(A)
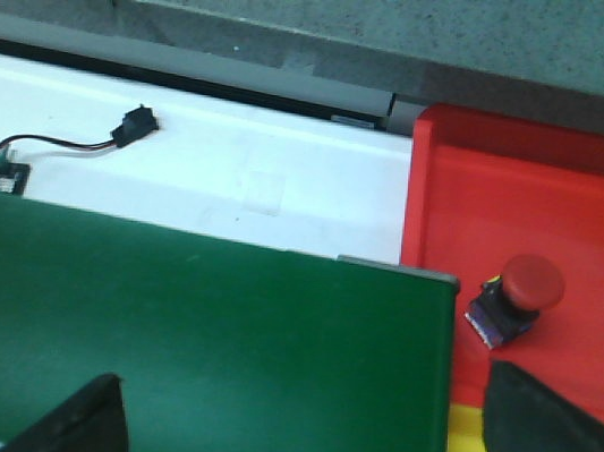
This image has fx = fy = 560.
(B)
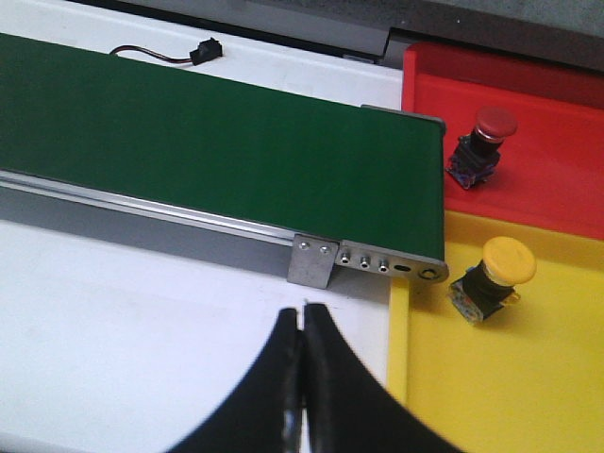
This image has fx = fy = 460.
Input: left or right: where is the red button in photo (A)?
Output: Right.
